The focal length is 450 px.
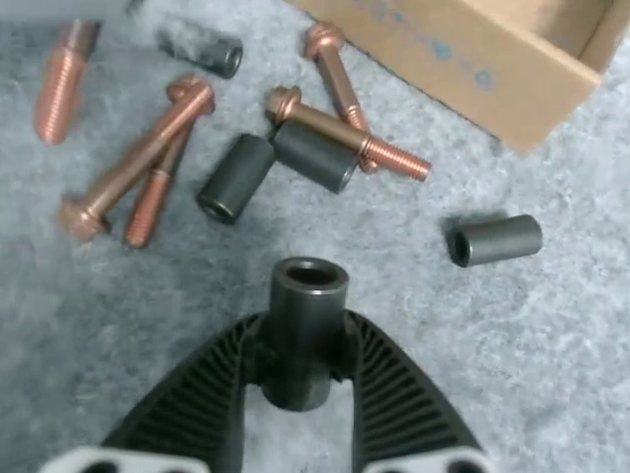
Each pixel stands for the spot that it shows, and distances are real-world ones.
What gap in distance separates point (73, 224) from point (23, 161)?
0.043 meters

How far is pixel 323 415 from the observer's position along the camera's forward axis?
0.157 metres

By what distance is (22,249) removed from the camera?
167 mm

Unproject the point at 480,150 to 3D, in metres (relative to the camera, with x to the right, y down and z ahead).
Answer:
(0.079, -0.041, 0.213)

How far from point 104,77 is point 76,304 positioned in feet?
0.330

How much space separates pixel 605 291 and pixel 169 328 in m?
0.180

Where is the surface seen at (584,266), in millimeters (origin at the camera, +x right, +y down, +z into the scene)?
(119, 13, 196)

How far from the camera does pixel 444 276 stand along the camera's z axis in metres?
0.185

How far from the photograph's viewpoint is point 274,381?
117mm

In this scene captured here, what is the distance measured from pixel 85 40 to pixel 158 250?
0.075m

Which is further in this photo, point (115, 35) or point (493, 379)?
point (115, 35)

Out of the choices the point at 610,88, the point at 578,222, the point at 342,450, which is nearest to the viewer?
the point at 342,450

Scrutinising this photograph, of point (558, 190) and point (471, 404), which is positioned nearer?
point (471, 404)

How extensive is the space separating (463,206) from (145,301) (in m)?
0.138

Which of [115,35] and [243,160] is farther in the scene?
[115,35]

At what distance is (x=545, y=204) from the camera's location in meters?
0.206

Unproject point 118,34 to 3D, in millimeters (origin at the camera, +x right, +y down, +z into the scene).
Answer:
(-90, -92, 208)

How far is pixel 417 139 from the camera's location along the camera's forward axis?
21.0cm

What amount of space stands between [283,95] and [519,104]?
102 millimetres

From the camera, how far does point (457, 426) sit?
0.083 meters

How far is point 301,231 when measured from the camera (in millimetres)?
184

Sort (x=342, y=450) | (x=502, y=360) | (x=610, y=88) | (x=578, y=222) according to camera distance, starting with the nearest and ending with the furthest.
(x=342, y=450) < (x=502, y=360) < (x=578, y=222) < (x=610, y=88)

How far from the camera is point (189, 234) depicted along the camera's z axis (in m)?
0.178
